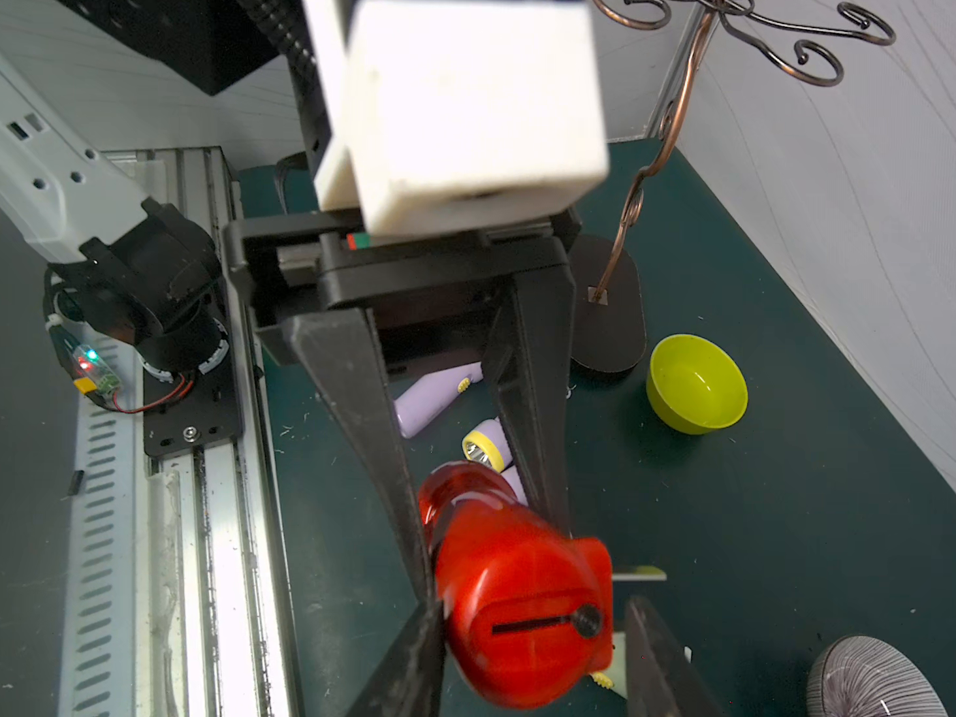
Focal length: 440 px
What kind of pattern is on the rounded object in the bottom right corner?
It has thin grey and white stripes.
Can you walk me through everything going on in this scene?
A black robotic gripper is holding a shiny red object above a dark green work surface. Around it are some lilac items with yellow details, a yellow-green bowl, a copper-coloured stand with curled arms and a striped round object. On the left, a white and black robot arm is mounted by a metal rail.
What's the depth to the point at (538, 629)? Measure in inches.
3.8 in.
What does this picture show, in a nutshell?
It shows a robot gripper holding a red object over a dark green table with a few household items on it.
